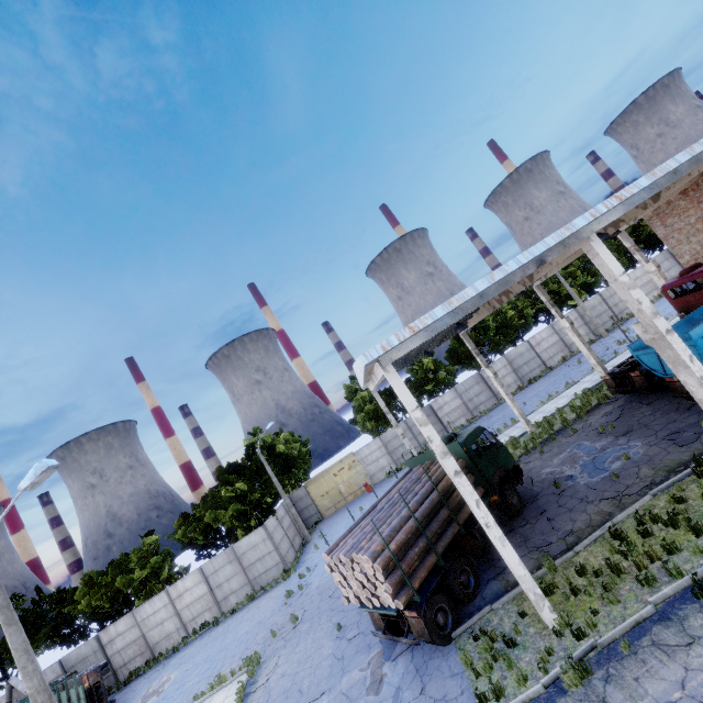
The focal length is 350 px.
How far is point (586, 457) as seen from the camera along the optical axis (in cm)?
1548

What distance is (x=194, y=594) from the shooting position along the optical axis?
25484mm

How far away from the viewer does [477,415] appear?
35.2m

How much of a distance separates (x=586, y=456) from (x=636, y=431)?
7.37 feet

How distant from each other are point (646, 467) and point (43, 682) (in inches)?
725

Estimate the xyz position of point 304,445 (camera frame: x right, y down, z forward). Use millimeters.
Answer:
(-6666, 13409, 50188)

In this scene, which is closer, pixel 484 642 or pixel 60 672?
pixel 484 642

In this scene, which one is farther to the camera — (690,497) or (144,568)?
(144,568)

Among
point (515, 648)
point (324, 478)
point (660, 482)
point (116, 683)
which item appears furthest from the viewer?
point (324, 478)

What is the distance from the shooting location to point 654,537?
31.1 feet

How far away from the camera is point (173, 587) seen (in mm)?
25594

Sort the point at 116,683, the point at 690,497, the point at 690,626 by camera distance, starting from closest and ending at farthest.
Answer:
the point at 690,626 < the point at 690,497 < the point at 116,683

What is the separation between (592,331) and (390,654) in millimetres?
36097

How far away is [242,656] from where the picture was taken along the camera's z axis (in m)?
17.5

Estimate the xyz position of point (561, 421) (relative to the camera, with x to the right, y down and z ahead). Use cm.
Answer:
(1212, 402, 2025)

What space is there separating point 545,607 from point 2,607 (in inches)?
515

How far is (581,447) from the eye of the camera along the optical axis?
54.3 feet

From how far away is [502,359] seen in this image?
1406 inches

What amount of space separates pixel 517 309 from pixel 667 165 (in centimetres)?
3075

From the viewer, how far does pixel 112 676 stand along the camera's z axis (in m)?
24.8

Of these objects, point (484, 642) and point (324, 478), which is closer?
point (484, 642)

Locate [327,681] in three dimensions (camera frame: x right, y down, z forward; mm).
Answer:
(-803, 11225, 11953)

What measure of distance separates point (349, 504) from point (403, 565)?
24.5 m
